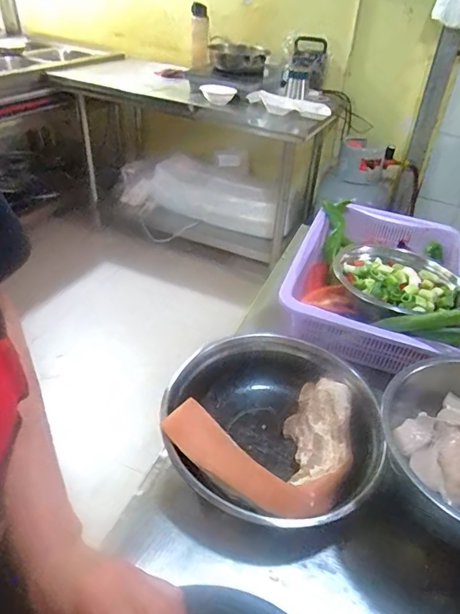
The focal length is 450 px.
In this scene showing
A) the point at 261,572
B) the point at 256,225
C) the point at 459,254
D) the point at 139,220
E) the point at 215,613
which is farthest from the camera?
the point at 139,220

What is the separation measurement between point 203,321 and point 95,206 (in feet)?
2.69

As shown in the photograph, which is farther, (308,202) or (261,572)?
(308,202)

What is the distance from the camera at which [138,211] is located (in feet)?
7.45

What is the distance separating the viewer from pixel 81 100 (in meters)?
2.06

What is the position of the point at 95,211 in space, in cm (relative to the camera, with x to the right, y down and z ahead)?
(-67.7, -48.1, 234.7)

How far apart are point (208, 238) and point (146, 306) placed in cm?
45.4

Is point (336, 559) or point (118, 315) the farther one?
point (118, 315)

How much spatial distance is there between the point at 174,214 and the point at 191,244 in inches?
6.31

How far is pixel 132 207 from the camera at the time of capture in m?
2.29

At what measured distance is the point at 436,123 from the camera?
1993 millimetres

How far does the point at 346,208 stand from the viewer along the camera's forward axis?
0.89 meters

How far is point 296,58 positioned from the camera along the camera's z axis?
195.8cm

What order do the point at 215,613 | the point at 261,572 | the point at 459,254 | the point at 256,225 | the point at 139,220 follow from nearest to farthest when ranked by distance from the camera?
the point at 215,613 → the point at 261,572 → the point at 459,254 → the point at 256,225 → the point at 139,220

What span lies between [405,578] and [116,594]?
0.30 meters

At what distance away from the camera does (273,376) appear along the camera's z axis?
2.067ft

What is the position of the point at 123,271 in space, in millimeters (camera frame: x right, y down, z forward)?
(-522, -174, 2268)

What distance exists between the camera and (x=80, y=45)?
7.955 ft

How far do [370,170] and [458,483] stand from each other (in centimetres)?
168.0

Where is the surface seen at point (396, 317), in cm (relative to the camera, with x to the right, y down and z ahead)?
(22.8, 1.4, 60.4)

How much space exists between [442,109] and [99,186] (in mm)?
1633

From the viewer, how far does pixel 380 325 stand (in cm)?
61.1

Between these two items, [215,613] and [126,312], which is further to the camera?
[126,312]
